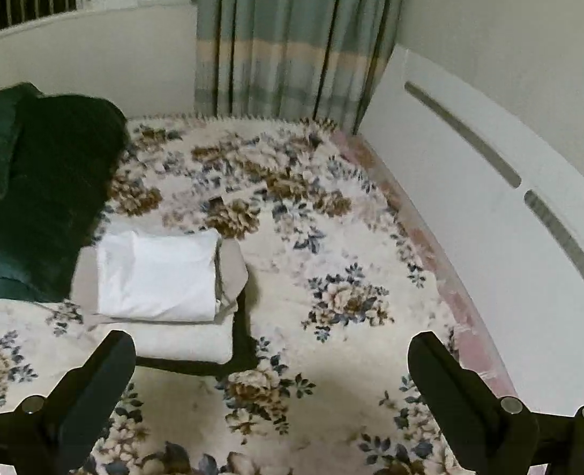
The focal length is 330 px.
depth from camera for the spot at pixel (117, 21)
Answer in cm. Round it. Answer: 109 cm
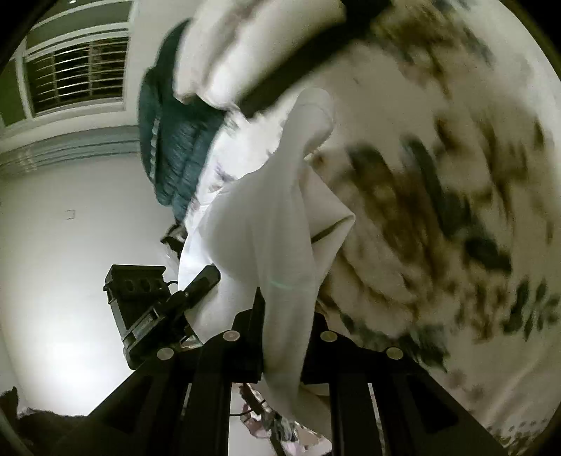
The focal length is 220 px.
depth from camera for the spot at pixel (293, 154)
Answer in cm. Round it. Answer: 8 cm
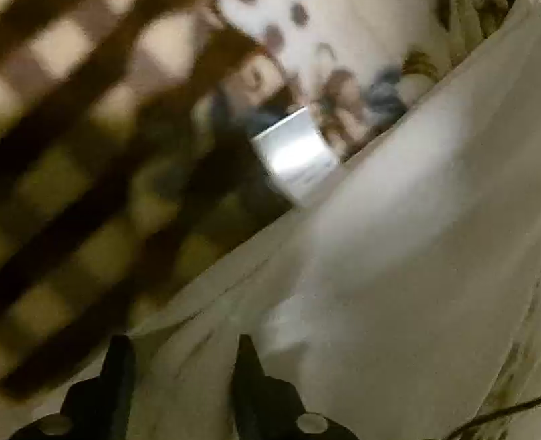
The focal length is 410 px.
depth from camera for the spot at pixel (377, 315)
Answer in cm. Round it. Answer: 15 cm
